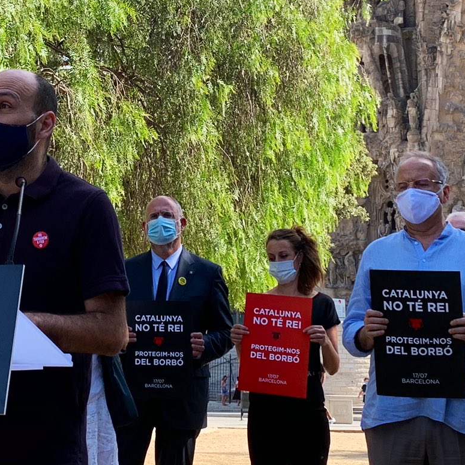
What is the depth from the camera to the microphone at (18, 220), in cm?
330.3
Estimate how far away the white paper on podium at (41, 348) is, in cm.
293.2
